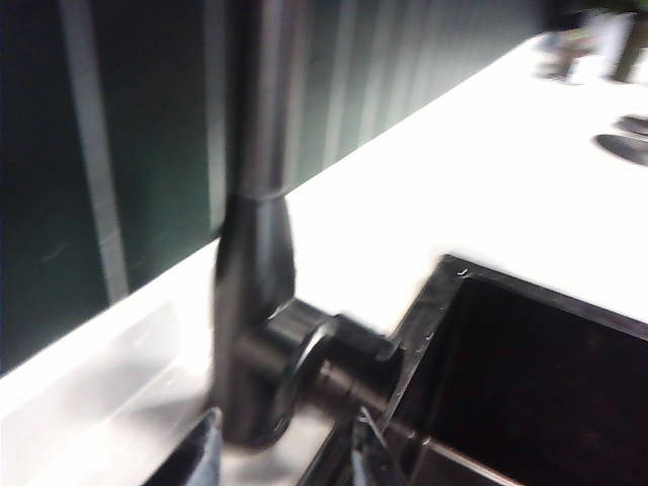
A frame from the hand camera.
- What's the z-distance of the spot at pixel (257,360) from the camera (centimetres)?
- 20.6 centimetres.
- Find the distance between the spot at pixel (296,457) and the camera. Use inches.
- 9.5 inches.
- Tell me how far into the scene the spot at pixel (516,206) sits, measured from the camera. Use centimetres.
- 52.9 centimetres.
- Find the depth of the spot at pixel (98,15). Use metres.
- 0.179 metres.
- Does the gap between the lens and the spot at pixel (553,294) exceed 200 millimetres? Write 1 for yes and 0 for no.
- 1
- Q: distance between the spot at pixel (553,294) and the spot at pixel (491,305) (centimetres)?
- 5.0 centimetres.
